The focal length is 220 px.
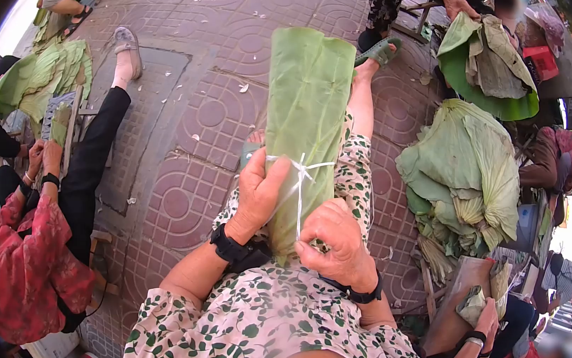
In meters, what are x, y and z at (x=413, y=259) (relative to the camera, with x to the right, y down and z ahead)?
(0.535, 0.337, 0.756)

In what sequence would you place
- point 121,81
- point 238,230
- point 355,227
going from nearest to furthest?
point 355,227
point 238,230
point 121,81

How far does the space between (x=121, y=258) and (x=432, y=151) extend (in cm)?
121.9

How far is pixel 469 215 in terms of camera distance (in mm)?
534

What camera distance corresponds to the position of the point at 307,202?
0.989 feet

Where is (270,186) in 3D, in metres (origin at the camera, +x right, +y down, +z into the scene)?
(-0.020, 0.009, 0.285)

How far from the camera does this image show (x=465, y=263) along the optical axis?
0.408m

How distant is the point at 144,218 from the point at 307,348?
0.692 meters

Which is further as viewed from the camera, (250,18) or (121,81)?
(250,18)

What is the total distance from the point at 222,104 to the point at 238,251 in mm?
531

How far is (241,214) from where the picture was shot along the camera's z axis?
0.297 meters

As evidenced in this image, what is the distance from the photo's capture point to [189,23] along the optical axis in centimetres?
67.9

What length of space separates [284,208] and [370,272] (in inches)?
5.96

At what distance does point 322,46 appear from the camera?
24.9 cm

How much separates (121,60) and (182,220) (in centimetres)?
61.9

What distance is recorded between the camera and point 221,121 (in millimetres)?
674

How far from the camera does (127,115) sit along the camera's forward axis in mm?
647

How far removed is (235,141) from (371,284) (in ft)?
1.858

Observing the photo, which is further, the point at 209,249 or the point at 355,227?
the point at 209,249

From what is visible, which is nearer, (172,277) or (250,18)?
(172,277)

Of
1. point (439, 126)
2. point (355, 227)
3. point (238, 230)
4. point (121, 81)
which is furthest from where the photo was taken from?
point (439, 126)

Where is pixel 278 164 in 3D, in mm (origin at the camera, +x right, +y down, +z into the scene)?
(-10, -19, 289)

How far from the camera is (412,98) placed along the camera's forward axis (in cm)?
81.7
